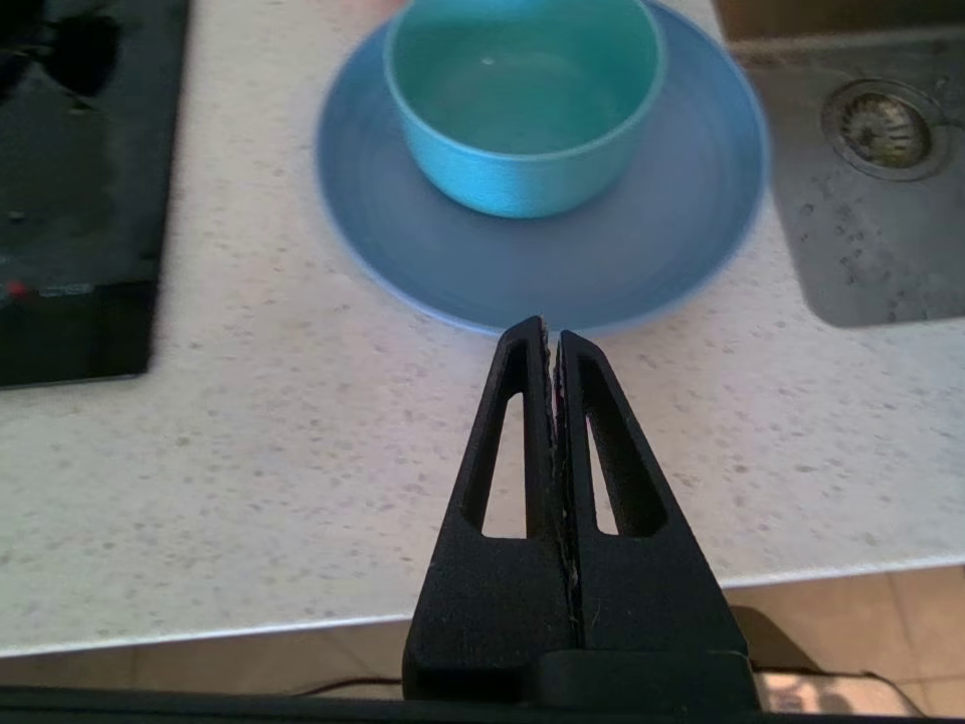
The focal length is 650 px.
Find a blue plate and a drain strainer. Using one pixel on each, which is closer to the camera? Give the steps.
Blue plate: at (593, 267), depth ≈ 29.2 cm
Drain strainer: at (884, 122), depth ≈ 33.6 cm
Comparison: 29.2 < 33.6
Answer: blue plate
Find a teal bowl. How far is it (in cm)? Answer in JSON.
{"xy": [522, 76], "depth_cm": 32.4}
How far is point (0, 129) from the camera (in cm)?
32.6
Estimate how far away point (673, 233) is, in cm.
29.1
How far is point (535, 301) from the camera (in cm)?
28.8
